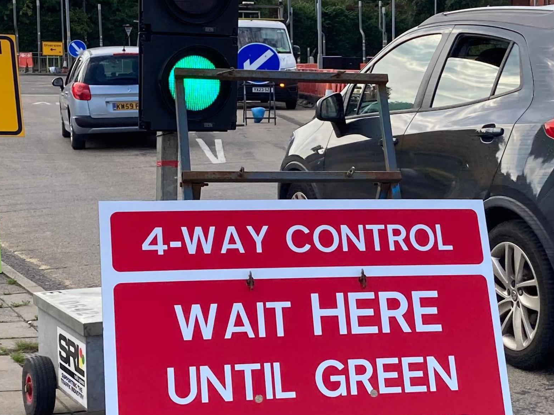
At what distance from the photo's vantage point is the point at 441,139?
237 inches

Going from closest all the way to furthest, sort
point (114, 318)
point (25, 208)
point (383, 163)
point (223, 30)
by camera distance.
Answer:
point (114, 318) → point (223, 30) → point (383, 163) → point (25, 208)

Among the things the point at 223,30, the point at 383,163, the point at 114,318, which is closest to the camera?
the point at 114,318

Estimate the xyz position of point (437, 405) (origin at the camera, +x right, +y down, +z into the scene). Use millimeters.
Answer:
(418, 519, 3058)

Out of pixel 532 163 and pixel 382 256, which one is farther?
pixel 532 163

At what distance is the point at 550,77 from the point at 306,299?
9.06 ft

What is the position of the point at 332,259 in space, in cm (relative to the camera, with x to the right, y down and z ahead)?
(15, 14, 320)

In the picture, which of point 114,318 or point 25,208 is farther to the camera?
point 25,208

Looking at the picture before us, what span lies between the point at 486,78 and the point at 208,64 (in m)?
1.81

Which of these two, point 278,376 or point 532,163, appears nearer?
point 278,376

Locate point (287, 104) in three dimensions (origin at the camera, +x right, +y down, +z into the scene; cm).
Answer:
(26, -247, 2849)

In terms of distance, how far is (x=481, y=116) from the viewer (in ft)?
19.0

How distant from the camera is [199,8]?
4.75 m

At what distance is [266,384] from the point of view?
3003 millimetres

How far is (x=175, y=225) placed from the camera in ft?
10.3

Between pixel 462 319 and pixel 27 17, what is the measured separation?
2985 inches

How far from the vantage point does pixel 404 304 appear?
10.4 ft

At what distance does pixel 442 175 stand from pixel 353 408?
3115mm

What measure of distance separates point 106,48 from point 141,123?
1397 cm

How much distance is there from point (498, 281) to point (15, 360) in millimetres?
2372

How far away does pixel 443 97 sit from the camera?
20.4ft

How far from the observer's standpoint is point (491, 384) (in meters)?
3.12

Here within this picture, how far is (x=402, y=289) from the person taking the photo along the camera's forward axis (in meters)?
3.20
